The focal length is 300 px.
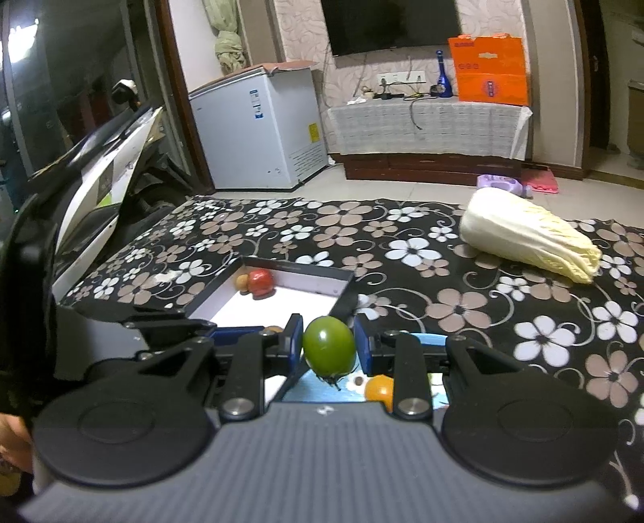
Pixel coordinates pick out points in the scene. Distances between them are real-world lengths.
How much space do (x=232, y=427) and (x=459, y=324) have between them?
0.933ft

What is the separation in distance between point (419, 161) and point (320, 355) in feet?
5.706

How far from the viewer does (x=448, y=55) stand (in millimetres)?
1499

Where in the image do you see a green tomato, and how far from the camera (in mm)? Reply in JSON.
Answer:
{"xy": [328, 351], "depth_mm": 123}

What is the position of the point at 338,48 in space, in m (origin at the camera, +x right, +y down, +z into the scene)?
(0.081, -1.434, 1.804)

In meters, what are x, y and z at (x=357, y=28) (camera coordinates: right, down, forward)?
(0.211, -1.509, 1.651)

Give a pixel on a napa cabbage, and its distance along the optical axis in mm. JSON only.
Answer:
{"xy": [527, 237], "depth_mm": 298}

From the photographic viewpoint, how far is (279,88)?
1700mm

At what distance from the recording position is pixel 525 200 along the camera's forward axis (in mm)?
316

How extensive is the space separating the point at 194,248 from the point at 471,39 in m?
1.554

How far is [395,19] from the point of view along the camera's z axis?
150.4 centimetres

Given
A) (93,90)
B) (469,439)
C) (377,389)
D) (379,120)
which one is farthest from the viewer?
(93,90)

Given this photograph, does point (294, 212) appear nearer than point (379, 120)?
Yes

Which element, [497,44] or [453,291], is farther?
[497,44]

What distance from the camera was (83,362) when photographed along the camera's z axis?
9.8cm

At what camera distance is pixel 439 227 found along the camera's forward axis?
0.446 m

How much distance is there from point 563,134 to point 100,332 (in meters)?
2.241

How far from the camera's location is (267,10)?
1796 mm

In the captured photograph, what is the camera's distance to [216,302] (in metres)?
0.365
